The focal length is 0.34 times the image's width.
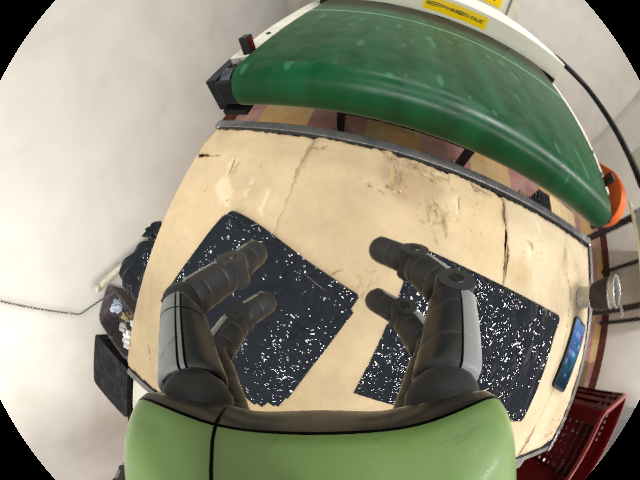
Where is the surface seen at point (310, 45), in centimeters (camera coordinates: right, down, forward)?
(-1.7, -34.9, 27.5)

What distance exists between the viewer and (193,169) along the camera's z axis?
1.180 ft

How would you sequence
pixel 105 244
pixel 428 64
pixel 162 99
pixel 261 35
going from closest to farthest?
1. pixel 428 64
2. pixel 261 35
3. pixel 105 244
4. pixel 162 99

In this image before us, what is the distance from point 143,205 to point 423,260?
4.373 ft

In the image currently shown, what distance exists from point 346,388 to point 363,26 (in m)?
0.68

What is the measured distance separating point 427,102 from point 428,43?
0.790 ft

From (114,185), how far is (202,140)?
70.6 cm

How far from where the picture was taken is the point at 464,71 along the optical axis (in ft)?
0.80

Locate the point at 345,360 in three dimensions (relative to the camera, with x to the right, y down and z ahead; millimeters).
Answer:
(34, 159, 252)

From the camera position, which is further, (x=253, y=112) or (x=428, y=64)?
(x=253, y=112)

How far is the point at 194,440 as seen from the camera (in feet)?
0.06

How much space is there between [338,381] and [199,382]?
0.27 m

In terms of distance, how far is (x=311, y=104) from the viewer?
0.30m

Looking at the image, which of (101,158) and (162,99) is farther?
(162,99)

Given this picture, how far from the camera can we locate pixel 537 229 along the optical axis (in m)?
0.28

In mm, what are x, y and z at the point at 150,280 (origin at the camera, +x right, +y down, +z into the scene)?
(-307, 73, 301)

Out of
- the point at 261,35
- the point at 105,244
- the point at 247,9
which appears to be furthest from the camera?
the point at 247,9

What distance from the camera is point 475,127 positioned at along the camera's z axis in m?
0.23

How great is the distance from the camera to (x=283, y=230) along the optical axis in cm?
30.9

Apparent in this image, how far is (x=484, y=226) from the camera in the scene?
289 millimetres

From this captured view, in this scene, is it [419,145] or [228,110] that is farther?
[419,145]

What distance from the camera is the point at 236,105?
0.36 metres

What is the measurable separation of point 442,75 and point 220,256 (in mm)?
392
